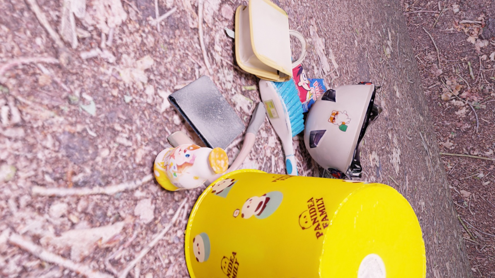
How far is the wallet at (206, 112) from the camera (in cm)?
58.5
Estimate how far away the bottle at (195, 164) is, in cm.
49.1
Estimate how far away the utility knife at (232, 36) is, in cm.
77.7
